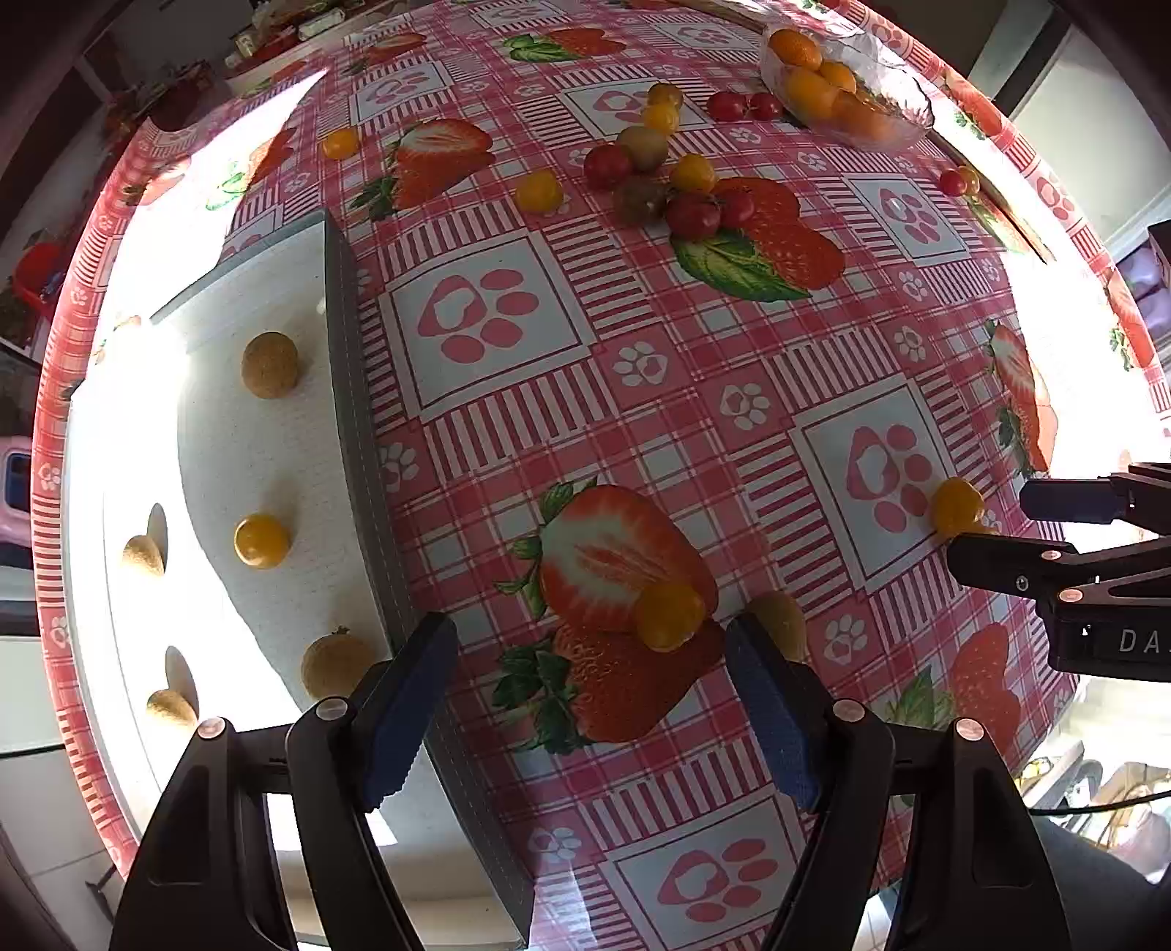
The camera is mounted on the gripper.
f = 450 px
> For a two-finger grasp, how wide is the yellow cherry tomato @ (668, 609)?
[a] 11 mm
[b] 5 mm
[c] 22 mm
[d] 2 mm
[c] 22 mm
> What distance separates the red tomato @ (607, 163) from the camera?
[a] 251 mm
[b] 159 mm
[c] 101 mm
[b] 159 mm
